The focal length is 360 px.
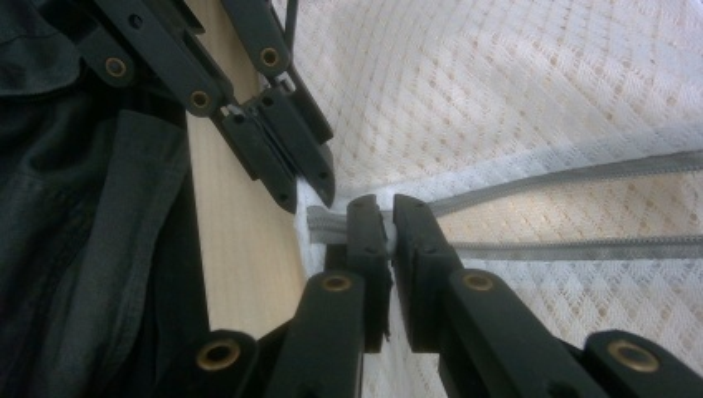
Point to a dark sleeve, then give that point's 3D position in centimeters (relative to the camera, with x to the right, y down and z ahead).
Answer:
(92, 216), at (-15.5, 1.1, 21.4)

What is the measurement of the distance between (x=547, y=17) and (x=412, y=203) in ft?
0.368

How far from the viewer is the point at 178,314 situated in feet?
0.687

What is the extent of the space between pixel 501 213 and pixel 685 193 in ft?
0.210

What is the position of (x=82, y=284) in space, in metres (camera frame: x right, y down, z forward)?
(-0.152, 0.049, 0.202)

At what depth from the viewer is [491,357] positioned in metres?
0.051

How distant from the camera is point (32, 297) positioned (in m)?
0.203

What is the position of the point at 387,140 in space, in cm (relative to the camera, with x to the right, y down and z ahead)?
(1.5, -2.4, 14.8)

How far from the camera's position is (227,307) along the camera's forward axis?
0.469 feet

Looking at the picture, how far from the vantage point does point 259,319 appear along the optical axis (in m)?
0.140

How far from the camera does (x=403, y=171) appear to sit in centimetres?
14.4

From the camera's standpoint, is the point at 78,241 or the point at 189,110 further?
the point at 78,241

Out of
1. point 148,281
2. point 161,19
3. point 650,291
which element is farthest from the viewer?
point 148,281

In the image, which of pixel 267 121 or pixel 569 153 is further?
pixel 569 153

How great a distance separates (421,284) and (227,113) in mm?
74

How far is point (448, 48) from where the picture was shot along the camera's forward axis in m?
0.150

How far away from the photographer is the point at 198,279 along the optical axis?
0.674 ft

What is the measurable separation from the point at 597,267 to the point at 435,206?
0.060 meters
